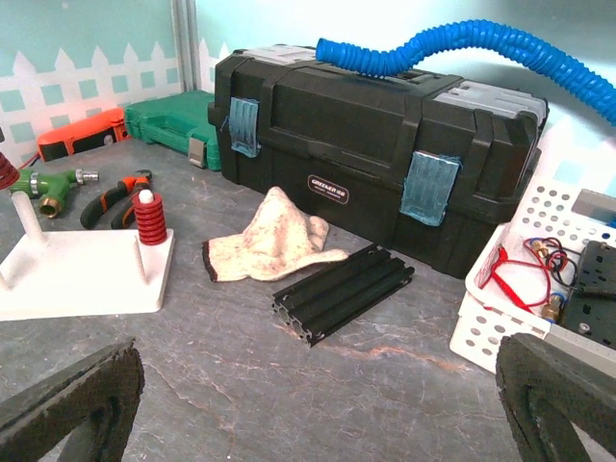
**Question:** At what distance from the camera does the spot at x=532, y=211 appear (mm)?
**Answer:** About 488 mm.

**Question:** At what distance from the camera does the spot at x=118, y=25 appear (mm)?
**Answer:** About 644 mm.

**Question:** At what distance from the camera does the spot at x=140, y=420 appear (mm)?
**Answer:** About 266 mm.

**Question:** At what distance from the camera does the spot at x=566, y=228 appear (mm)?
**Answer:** About 474 mm.

